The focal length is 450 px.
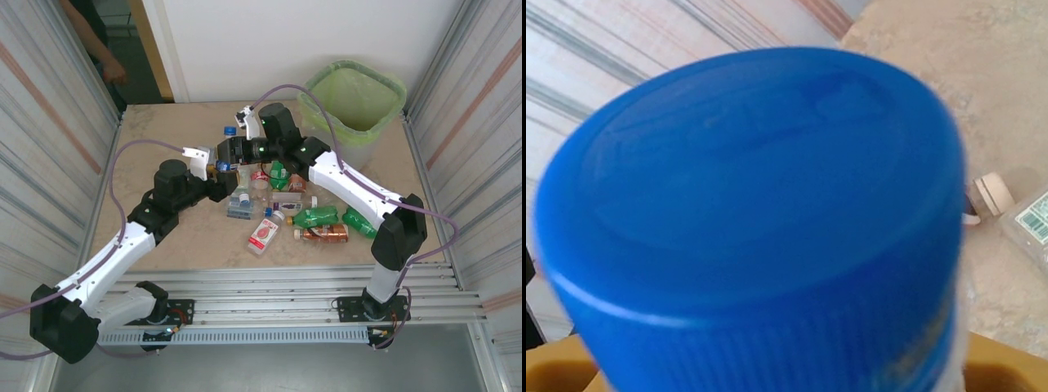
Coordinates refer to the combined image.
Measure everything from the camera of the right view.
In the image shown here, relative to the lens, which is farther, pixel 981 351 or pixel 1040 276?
pixel 1040 276

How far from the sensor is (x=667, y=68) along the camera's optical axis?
56.7 centimetres

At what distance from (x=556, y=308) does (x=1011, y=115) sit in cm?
64.5

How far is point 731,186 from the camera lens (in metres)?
0.06

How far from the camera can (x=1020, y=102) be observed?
39.4 centimetres

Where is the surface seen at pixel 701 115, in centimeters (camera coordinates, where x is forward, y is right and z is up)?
(6.6, -1.3, 1.2)

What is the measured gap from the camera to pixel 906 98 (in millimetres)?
63

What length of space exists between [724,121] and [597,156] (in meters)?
0.02

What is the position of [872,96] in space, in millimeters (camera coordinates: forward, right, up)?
(65, 12, 14)

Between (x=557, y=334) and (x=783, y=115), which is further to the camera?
(x=557, y=334)

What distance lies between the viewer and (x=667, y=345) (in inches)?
1.86

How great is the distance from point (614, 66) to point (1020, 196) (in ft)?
1.51

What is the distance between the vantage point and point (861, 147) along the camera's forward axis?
0.190ft

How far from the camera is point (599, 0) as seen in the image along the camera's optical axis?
1.612ft

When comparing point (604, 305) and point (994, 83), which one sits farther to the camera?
point (994, 83)

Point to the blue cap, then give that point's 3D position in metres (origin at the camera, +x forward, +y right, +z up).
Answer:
[751, 240], at (0.050, -0.004, -0.005)

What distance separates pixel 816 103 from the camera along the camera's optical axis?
6.5 cm

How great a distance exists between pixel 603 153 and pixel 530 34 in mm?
518
